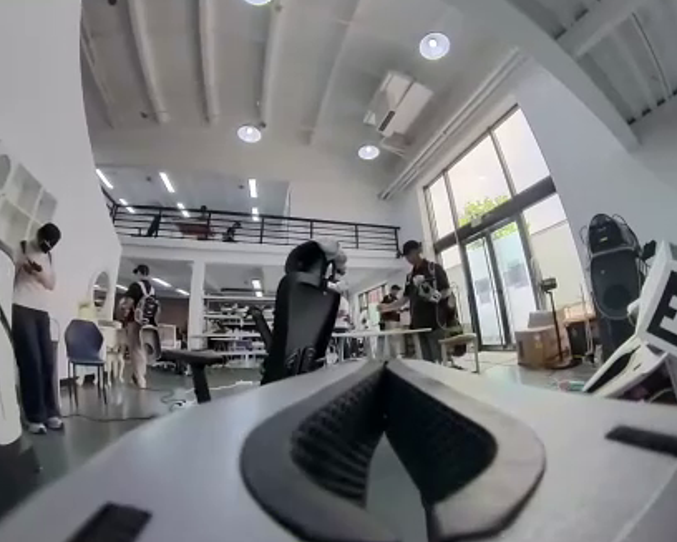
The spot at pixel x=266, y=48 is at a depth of 154.6 in.
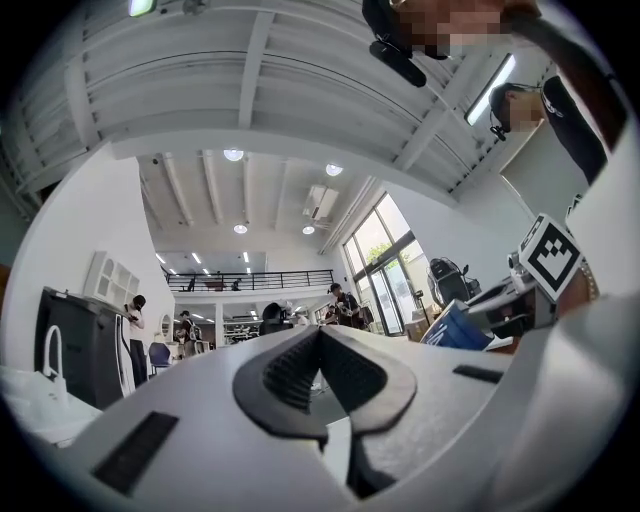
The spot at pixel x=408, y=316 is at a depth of 160.5 in.
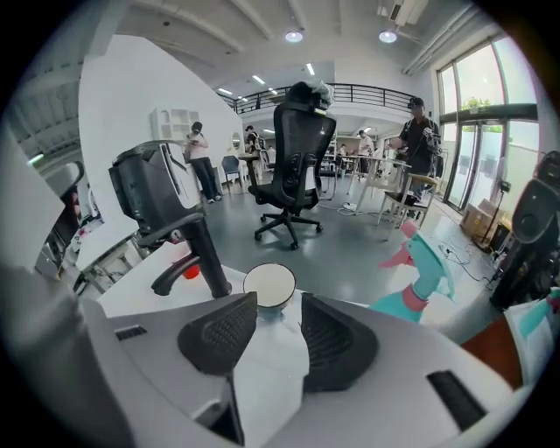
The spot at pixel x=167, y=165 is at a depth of 40.6 in.
